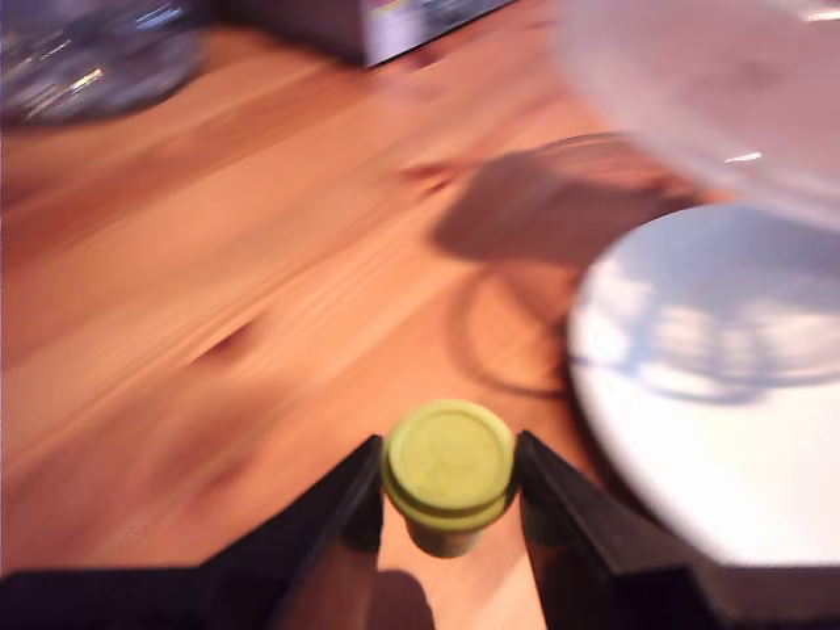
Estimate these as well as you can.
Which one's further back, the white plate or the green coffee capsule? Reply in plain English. Looks like the white plate.
